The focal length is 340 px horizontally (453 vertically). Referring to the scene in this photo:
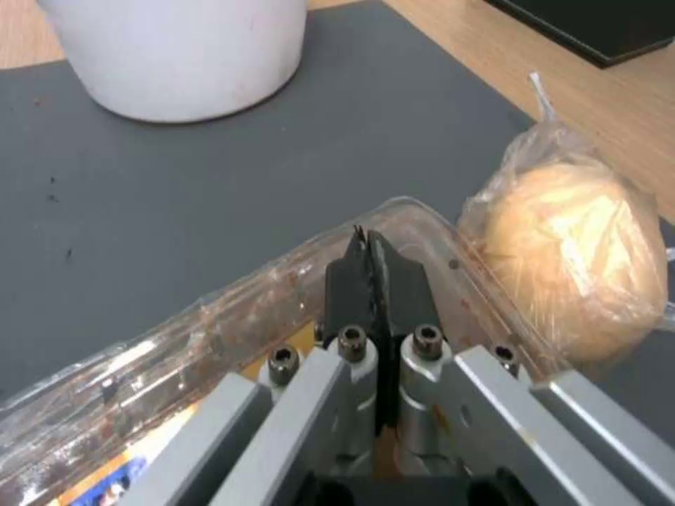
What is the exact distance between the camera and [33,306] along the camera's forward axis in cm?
17.1

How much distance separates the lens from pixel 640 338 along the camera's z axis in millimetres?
136

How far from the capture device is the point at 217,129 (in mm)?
255

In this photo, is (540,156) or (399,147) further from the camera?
(399,147)

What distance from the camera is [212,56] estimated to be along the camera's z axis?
9.04 inches

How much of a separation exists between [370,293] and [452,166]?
149 millimetres

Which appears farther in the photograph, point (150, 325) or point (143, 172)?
point (143, 172)

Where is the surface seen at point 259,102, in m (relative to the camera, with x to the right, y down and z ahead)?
(-0.063, -0.088, 0.275)

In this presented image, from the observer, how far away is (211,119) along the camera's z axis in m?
0.262

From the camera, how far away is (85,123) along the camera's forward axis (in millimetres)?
260

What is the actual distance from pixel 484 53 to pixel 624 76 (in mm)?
123

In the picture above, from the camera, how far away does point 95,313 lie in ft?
0.553

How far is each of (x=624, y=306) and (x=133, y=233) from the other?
0.240m

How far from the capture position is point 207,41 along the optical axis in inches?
8.73

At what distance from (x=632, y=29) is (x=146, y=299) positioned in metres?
0.458

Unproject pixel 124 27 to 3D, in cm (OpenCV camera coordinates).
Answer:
(-12.8, -9.9, 20.4)

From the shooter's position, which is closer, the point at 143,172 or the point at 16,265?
the point at 16,265
